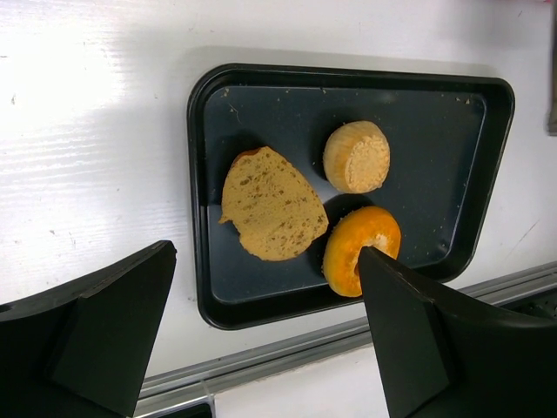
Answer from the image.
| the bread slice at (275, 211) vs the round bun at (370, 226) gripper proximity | bread slice |
